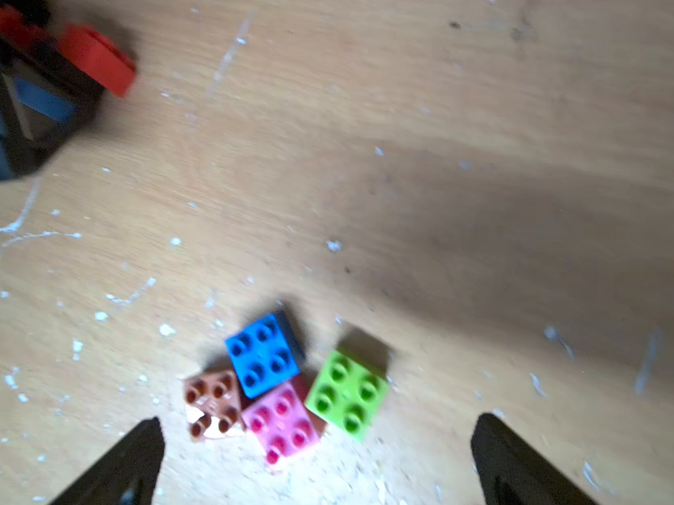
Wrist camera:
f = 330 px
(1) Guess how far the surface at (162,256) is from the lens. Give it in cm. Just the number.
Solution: 20.1
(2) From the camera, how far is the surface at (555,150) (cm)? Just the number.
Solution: 18.3
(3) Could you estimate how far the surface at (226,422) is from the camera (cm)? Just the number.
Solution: 17.0
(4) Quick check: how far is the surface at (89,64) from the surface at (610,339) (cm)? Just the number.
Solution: 32.5
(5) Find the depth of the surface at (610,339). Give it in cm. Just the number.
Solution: 17.2
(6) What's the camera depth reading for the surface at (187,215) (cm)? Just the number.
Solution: 20.2
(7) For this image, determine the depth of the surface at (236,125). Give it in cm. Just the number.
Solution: 20.3
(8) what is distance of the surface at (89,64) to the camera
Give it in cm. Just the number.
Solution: 18.9
